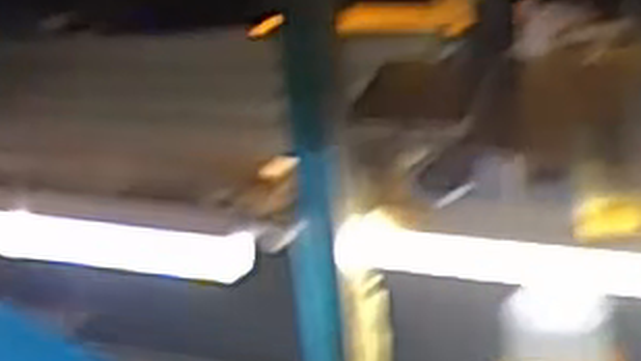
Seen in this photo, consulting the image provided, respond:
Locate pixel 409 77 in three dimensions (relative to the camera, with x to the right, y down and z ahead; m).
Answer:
(0.055, -0.064, 0.837)

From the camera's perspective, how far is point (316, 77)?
2.394 feet

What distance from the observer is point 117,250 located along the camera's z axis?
4.987 ft

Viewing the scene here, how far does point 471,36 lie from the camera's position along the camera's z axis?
3.222ft

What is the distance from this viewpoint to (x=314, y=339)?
2.655 ft

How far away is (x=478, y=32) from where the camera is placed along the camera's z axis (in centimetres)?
98.0

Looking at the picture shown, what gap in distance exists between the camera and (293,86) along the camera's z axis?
727 mm

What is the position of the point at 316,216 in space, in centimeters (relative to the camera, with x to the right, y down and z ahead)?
(-0.2, 2.1, 75.2)

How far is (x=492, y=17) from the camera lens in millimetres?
967

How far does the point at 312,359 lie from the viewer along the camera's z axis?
81.7cm

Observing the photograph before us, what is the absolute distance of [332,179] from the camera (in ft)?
2.455

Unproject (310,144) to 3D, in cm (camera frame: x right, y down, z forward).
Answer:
(-0.6, -2.0, 73.6)

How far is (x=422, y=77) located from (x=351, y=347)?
0.176 metres
